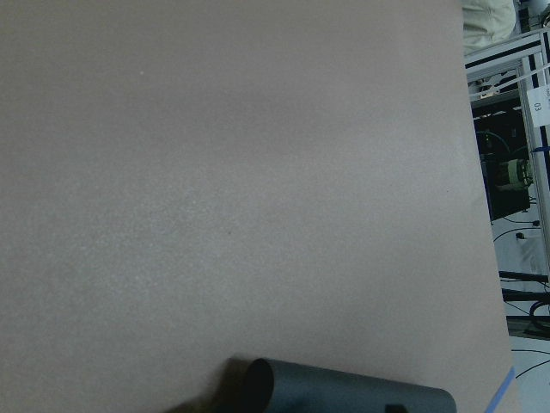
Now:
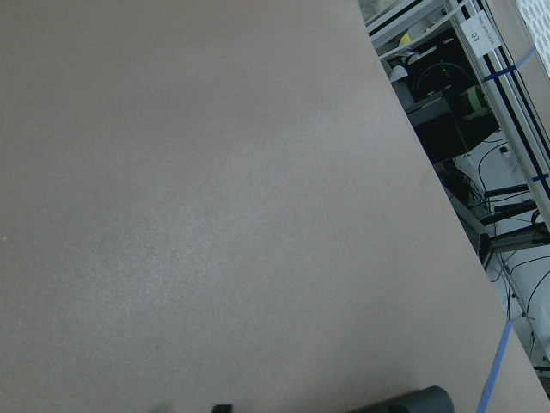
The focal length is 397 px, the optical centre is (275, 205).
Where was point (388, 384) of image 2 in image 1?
[402, 369]
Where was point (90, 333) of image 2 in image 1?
[184, 190]
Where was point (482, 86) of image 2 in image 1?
[530, 156]
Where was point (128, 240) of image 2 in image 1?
[234, 126]
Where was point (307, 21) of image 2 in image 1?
[418, 15]
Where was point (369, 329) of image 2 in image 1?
[400, 312]
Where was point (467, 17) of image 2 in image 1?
[535, 86]
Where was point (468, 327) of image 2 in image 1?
[479, 355]
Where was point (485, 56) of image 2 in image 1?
[542, 127]
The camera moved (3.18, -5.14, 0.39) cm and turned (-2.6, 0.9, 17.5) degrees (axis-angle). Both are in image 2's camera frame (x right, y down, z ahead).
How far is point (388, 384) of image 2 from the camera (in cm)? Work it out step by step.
In image 1: (402, 369)
Lens distortion: small
Without the rotation = (402, 369) rotated by (2.6, -0.9, -17.5) degrees = (433, 304)
Shift in y = 304 - 384 = -80 px
Pixels from centre = 304 - 205 = 99 px
Depth = (focal length · move down - pixels from centre · move ahead) / shift = (397 · (-5.14) - 99 · 0.39) / (-80) = (-2040.58 - 38.61) / (-80) = -2079.19 / (-80) = 26.0 cm
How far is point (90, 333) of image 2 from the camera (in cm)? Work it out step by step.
In image 1: (184, 190)
Lens distortion: small
Without the rotation = (184, 190) rotated by (2.6, -0.9, -17.5) degrees = (174, 201)
Shift in y = 201 - 333 = -132 px
Pixels from centre = 201 - 205 = -4 px
Depth = (focal length · move down - pixels from centre · move ahead) / shift = (397 · (-5.14) - (-4) · 0.39) / (-132) = (-2040.58 - (-1.56)) / (-132) = -2039.02 / (-132) = 15.4 cm
